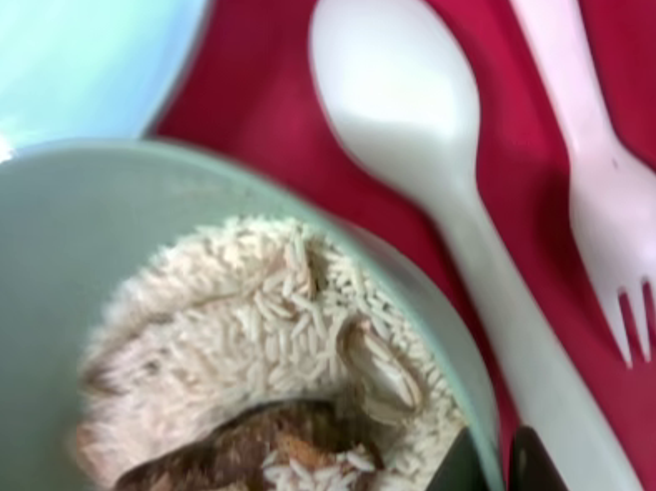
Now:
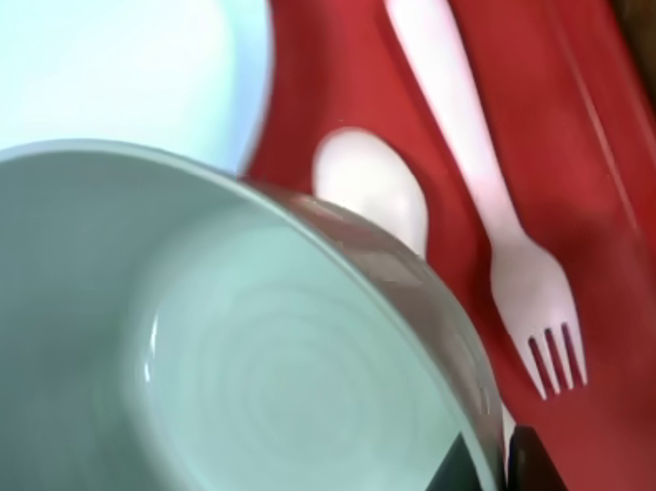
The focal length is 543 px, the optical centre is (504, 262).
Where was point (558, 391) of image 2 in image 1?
[649, 359]
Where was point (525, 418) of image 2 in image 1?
[602, 389]
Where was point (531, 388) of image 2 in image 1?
[614, 353]
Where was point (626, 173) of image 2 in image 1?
out of view
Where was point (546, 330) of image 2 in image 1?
[644, 282]
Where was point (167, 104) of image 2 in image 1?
out of view
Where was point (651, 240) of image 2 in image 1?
out of view
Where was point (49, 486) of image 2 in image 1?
out of view
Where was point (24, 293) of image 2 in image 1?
out of view
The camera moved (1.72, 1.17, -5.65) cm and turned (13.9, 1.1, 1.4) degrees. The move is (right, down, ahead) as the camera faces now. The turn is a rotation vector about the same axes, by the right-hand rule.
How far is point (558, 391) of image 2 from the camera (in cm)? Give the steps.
Same point in image 1: (649, 359)
Lens distortion: small
Corrected for the turn = (649, 359) rotated by (-13.9, -1.1, -1.4) degrees = (653, 499)
Shift in y = 499 - 391 = 108 px
Pixels from centre = 499 - 262 = 237 px
Depth = (focal length * move down - pixels from centre * move ahead) / shift = (543 * 1.17 - 237 * (-5.65)) / 108 = (635.31 - (-1339.05)) / 108 = 1974.36 / 108 = 18.3 cm
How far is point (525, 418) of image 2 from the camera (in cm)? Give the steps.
Same point in image 1: (602, 389)
Lens distortion: small
Corrected for the turn = (602, 389) rotated by (-13.9, -1.1, -1.4) degrees = (605, 536)
Shift in y = 536 - 418 = 118 px
Pixels from centre = 536 - 262 = 274 px
Depth = (focal length * move down - pixels from centre * move ahead) / shift = (543 * 1.17 - 274 * (-5.65)) / 118 = (635.31 - (-1548.1)) / 118 = 2183.41 / 118 = 18.5 cm
